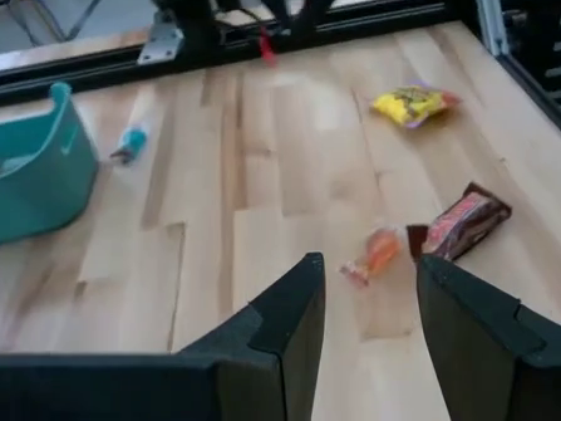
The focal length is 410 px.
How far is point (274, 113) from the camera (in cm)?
46.0
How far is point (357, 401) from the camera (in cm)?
24.6
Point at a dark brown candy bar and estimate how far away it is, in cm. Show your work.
Position in the image: (463, 225)
Edge pixels: (447, 210), (472, 246)
Span in pixels = √((472 - 447)² + (246 - 210)²) = 44 px
Physical span ≈ 3.2 cm
Distance from the camera = focal length × physical span / span in pixels = 410 × 3.2 / 44 = 29.8 cm
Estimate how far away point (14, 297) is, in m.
0.33
